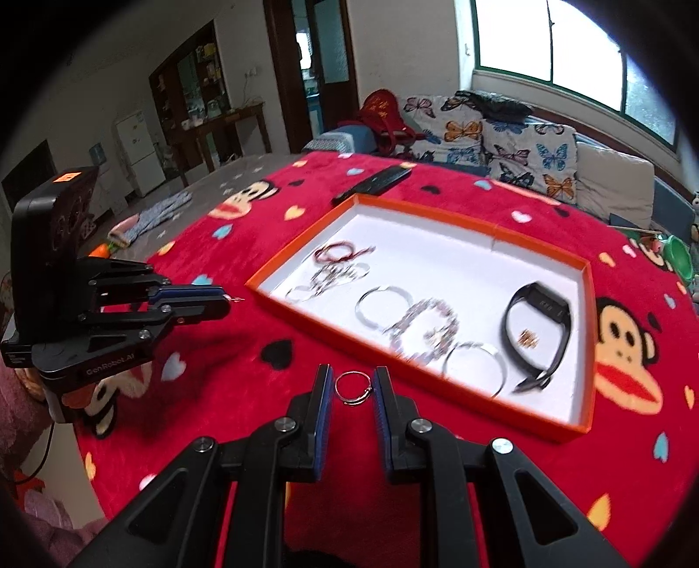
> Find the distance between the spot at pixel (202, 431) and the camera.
167 millimeters
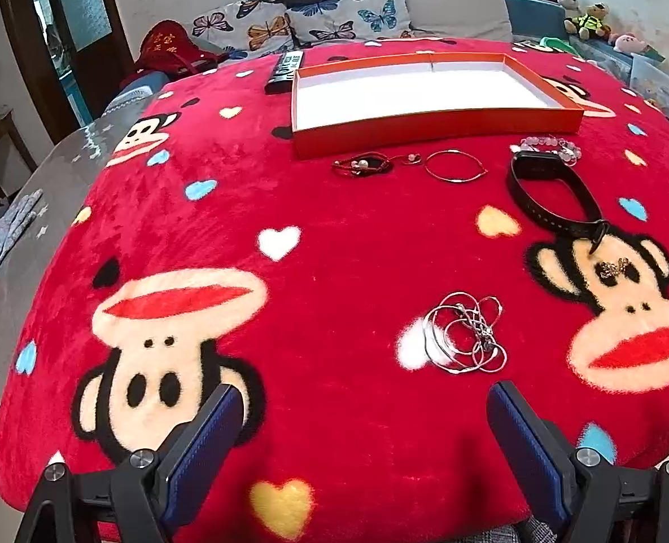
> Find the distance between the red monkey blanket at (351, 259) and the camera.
215 millimeters
